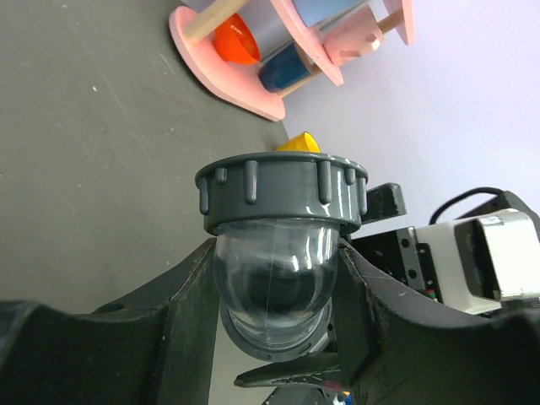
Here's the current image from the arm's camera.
Input: Tell me the distance between the camera and the surface at (59, 267). Answer in a sentence.
Output: The z-distance from the camera to the surface at (59, 267) is 10.1 in.
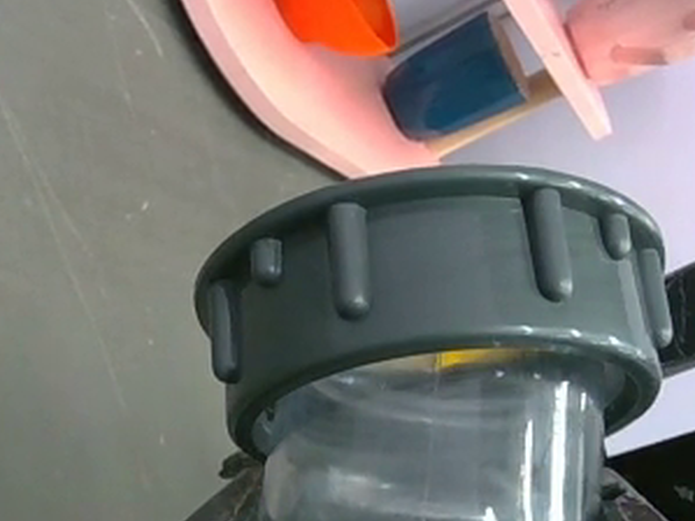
Input: Tell me the distance between the camera and the surface at (317, 229). Answer in a sentence.
Output: The z-distance from the camera to the surface at (317, 229) is 4.3 in.
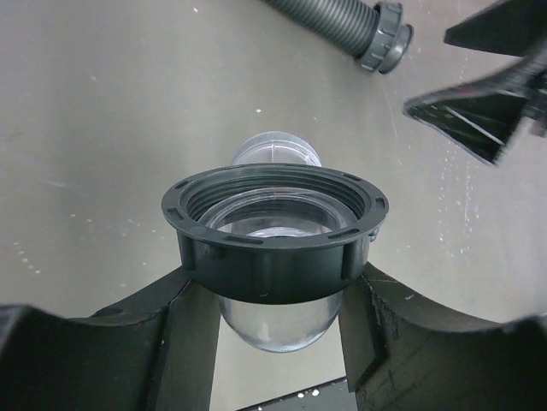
Input: Tell me the distance between the camera and the surface at (262, 20). Answer in a sentence.
Output: The z-distance from the camera to the surface at (262, 20) is 13.1 in.
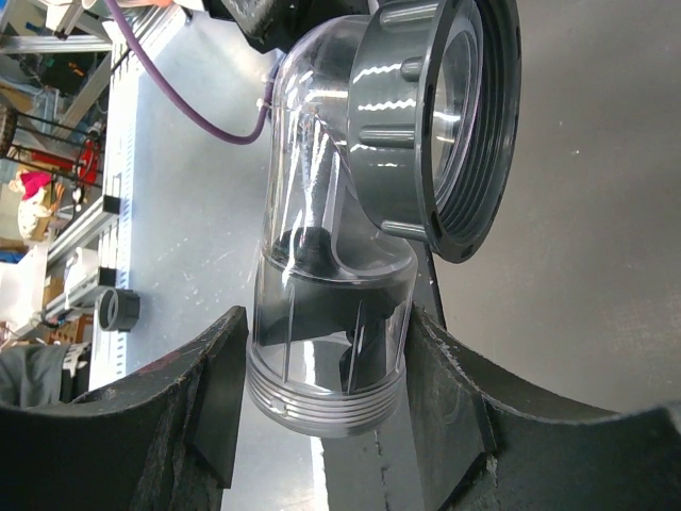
Input: Tell me the distance between the camera and the surface at (302, 97). Answer in a sentence.
Output: The z-distance from the camera to the surface at (302, 97) is 3.9 in.
